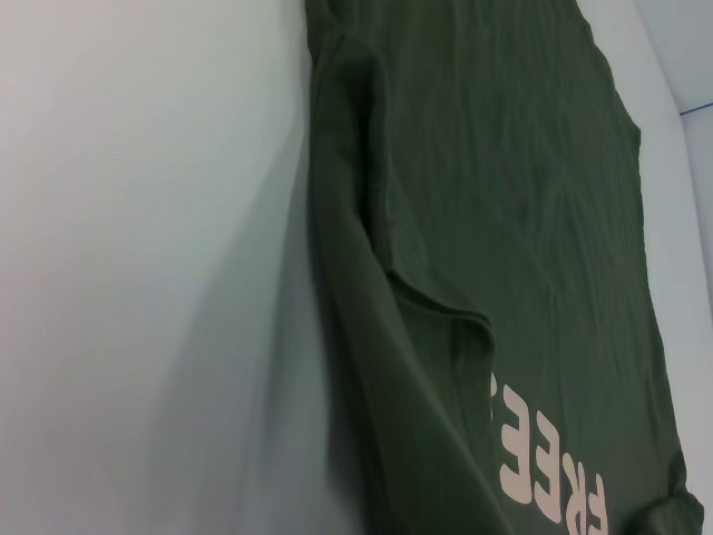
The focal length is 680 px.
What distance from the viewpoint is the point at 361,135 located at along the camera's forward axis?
0.26m

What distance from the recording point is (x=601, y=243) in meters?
0.56

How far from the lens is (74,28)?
0.17 meters

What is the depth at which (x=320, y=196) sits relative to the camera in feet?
0.79

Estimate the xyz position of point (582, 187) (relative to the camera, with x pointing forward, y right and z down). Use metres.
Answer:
(0.546, 0.186, -0.067)

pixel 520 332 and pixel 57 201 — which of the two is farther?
pixel 520 332

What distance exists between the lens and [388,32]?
0.32 metres

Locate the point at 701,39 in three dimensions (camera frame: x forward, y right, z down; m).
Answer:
(1.051, 0.541, -0.357)

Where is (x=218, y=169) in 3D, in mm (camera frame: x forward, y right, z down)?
(205, -39, -31)

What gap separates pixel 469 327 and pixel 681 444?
0.45 meters

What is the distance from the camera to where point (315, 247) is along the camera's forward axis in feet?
0.78

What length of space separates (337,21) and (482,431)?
0.18m

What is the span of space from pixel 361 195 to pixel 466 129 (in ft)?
0.46

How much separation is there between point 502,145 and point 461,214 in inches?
3.74

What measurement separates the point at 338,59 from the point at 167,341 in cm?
13.2

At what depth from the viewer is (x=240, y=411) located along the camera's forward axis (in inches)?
7.50

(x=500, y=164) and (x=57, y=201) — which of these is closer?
(x=57, y=201)

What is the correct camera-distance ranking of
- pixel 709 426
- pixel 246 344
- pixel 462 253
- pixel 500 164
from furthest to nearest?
pixel 709 426 > pixel 500 164 > pixel 462 253 > pixel 246 344

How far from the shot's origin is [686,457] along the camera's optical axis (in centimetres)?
64.5

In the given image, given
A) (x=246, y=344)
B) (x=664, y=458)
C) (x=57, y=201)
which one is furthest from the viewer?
(x=664, y=458)

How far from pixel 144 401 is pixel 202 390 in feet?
0.06

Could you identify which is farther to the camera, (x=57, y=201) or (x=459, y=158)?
(x=459, y=158)

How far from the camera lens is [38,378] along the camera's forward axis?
0.15 m
